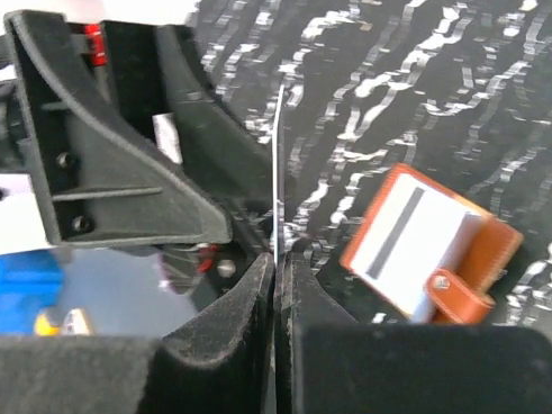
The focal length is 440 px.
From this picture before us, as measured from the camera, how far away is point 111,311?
673mm

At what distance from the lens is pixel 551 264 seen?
11.32 inches

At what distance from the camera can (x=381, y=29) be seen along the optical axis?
41.3 cm

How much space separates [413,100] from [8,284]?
27.39 inches

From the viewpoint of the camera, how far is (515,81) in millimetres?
322

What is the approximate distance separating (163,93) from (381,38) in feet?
0.826

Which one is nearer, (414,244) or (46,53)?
(46,53)

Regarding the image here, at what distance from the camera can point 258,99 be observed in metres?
0.518

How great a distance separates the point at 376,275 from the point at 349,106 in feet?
0.545

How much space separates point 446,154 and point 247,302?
0.980ft

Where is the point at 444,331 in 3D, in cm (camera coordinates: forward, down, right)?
(3.3, 1.0, 1.3)

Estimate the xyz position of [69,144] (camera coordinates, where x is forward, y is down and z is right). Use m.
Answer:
(0.201, -0.028, -0.091)

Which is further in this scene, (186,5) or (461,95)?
(186,5)

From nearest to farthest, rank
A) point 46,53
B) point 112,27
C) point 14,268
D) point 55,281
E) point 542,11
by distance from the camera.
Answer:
point 46,53, point 112,27, point 542,11, point 14,268, point 55,281

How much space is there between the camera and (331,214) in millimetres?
421

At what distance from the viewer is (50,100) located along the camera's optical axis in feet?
0.627

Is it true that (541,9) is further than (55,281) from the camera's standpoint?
No

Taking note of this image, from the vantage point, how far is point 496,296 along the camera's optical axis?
0.308 metres

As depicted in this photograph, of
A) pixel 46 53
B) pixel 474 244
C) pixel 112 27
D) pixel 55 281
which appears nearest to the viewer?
pixel 46 53

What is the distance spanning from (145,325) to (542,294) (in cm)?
49.0

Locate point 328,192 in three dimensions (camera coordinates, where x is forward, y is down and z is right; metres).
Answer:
(0.427, -0.014, 0.052)

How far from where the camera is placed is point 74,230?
0.207 metres

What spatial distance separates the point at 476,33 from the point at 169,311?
466mm
